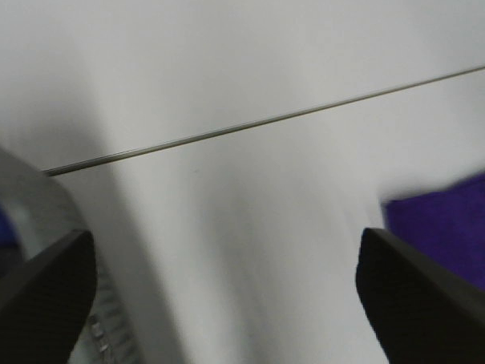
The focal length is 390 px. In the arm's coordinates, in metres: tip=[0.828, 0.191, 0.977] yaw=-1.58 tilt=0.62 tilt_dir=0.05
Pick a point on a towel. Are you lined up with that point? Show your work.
Towel: at (444, 228)
Going straight down, the gripper lands at: (231, 257)
Error right in the image ≈ 0.187 m
Error up in the image ≈ 0.026 m
Image right, in the arm's axes = (cos(yaw), sin(yaw)) = (cos(-1.58), sin(-1.58)) = (-0.009, -1.000)
Image up, in the arm's axes = (-sin(yaw), cos(yaw)) = (1.000, -0.009)
Move = error right · image right + error up · image up = 0.187 · (-0.009, -1.000) + 0.026 · (1.000, -0.009) = (0.024, -0.187) m
Goal = tip + move = (0.828, 0.191) + (0.024, -0.187) = (0.852, 0.004) m
Length of the move = √(0.024² + (-0.187)²) = 0.189 m
Lined up (within 0.02 m)? 0.189 ≥ 0.02, so no
